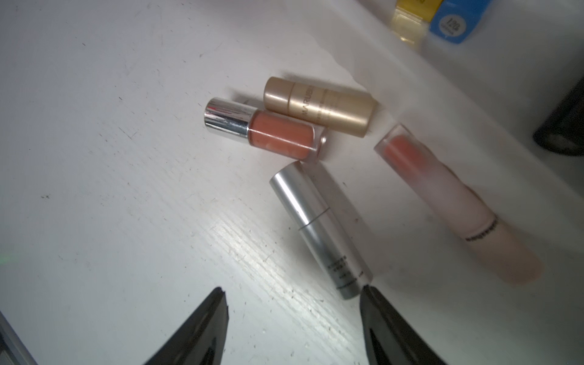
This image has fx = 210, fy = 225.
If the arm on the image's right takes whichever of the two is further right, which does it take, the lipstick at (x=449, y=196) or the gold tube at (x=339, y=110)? the lipstick
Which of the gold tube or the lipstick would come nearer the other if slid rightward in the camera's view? the gold tube
